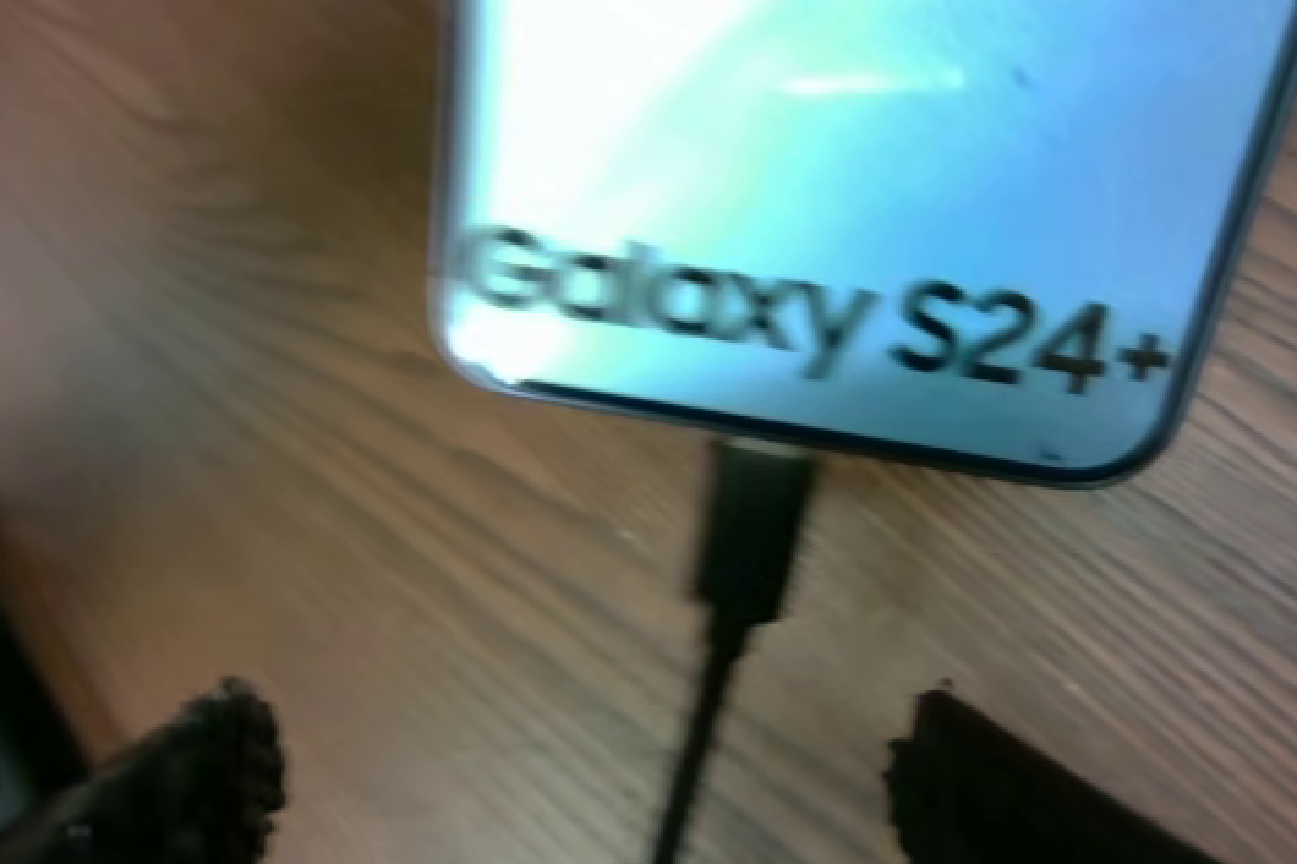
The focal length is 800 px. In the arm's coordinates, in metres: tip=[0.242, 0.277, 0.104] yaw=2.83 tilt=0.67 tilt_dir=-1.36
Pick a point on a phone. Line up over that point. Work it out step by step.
Phone: pixel (845, 223)
Going straight down, the gripper lands at: (773, 635)
Offset right in the picture ≈ 0.032 m
Offset up in the picture ≈ 0.050 m
Picture right, in the arm's axes = (cos(yaw), sin(yaw)) = (cos(2.83), sin(2.83)) = (-0.952, 0.307)
Picture up, in the arm's axes = (-sin(yaw), cos(yaw)) = (-0.307, -0.952)
Move = offset right · picture right + offset up · picture up = 0.032 · (-0.952, 0.307) + 0.050 · (-0.307, -0.952) = (-0.046, -0.038) m
Goal = tip + move = (0.242, 0.277) + (-0.046, -0.038) = (0.196, 0.239) m
Length of the move = √((-0.046)² + (-0.038)²) = 0.060 m
Lined up before moving (within 0.02 m)? 0.060 ≥ 0.02, so no
